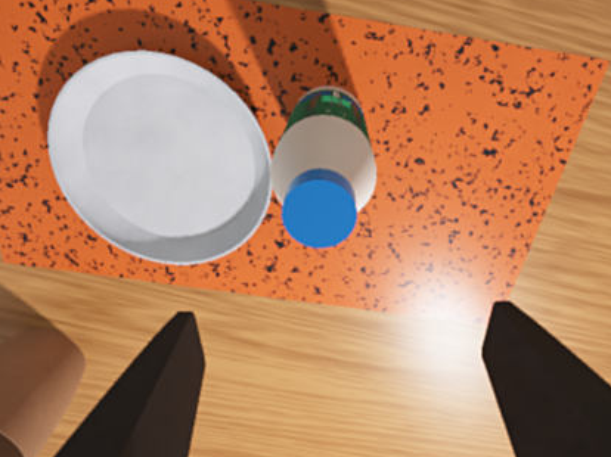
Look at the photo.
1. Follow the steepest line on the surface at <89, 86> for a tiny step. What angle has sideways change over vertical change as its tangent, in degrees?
46
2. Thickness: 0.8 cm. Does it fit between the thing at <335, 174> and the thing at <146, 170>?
yes
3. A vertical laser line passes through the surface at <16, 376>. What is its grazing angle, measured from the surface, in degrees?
3
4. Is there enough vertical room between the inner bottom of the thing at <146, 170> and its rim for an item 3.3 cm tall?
no
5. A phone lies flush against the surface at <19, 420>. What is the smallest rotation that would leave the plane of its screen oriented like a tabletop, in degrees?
89
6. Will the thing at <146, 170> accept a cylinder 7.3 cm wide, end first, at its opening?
yes
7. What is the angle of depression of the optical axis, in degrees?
63
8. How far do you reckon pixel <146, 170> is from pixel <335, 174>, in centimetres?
19.8
